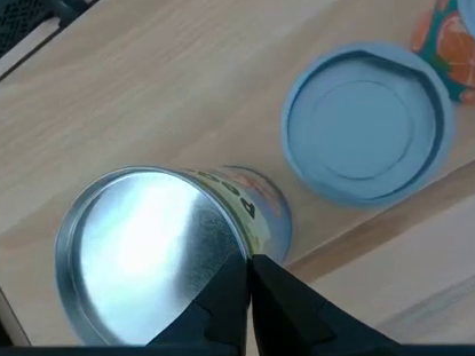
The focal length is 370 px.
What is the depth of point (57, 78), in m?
0.240
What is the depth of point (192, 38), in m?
0.220
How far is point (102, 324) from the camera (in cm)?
12.4
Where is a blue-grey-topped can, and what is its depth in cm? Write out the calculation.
Position in the image: (367, 125)
Edge pixels: (307, 185), (427, 65)
Apparent span = √((427 − 307)² + (185 − 65)²) = 170 px
True span ≈ 6.5 cm
Distance = focal length × true span / apparent span = 370 × 6.5 / 170 = 14.1 cm
